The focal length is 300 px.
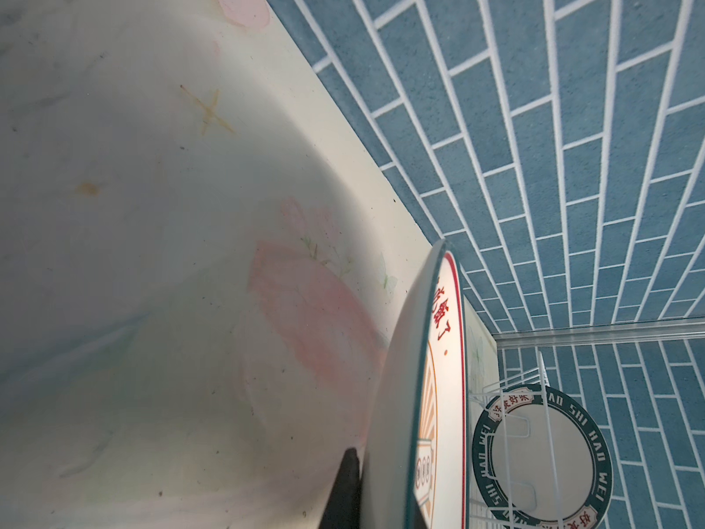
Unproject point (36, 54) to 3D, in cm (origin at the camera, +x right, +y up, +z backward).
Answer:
(-11.1, 6.9, -11.8)

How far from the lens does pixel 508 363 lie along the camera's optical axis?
760 mm

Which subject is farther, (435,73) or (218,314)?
(435,73)

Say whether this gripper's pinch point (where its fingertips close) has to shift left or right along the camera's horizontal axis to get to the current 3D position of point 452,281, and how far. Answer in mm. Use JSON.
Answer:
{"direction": "right", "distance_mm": 50}

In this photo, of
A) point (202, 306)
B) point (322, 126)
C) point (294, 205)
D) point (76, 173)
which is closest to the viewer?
point (76, 173)

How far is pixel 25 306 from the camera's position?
0.099 metres

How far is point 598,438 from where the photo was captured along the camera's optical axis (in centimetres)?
32.3

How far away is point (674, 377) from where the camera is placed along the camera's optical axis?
57.4 centimetres

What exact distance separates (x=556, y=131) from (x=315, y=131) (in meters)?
0.246

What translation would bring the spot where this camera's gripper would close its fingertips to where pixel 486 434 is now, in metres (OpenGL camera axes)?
(0.203, -0.188, -0.340)

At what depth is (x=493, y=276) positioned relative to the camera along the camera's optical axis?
54.9 centimetres

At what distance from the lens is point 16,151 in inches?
4.23

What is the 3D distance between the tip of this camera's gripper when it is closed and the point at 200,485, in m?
0.085

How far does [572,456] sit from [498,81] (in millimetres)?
408

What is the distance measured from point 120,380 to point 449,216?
0.402 meters

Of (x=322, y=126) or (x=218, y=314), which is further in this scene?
(x=322, y=126)

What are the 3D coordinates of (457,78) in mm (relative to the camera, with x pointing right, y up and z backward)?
(96, 156, -277)

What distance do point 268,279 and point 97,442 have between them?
9.8 centimetres

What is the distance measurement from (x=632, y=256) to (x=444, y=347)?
465 millimetres

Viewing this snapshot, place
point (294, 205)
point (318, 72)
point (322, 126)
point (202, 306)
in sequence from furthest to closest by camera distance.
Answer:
point (318, 72) > point (322, 126) > point (294, 205) > point (202, 306)

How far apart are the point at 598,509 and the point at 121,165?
50.3 cm

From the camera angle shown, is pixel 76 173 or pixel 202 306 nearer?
pixel 76 173

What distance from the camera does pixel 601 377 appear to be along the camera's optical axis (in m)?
0.640

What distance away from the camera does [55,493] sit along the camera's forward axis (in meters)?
0.093

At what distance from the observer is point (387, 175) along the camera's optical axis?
0.382 metres

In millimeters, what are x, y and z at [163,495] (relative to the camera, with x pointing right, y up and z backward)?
(-74, -85, -115)

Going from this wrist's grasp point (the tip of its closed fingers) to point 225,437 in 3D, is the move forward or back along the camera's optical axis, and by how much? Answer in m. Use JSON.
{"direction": "forward", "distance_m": 0.049}
